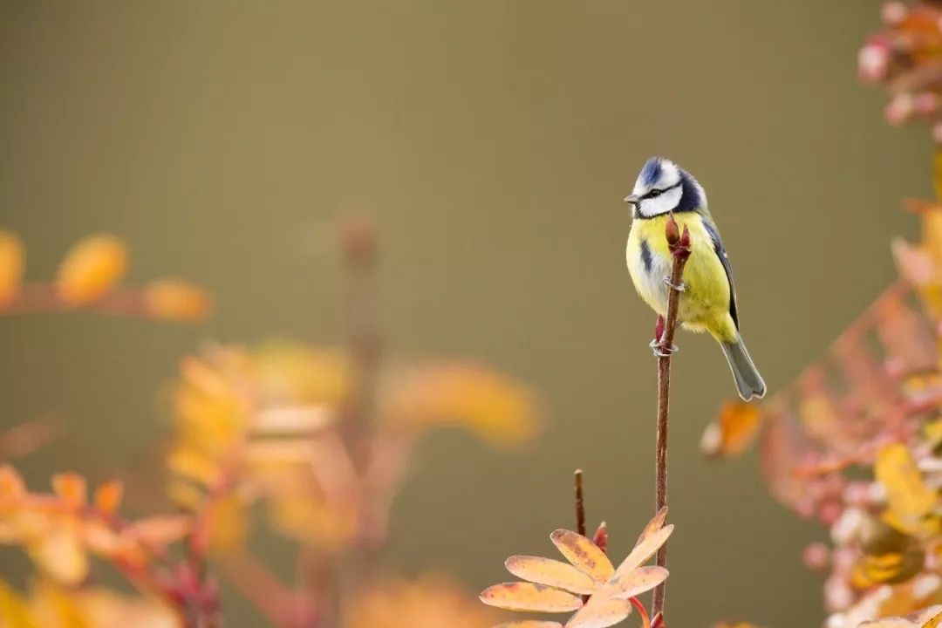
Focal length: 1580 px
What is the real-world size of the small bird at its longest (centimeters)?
11.0 centimetres.
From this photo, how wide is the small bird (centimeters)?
4.1 centimetres.
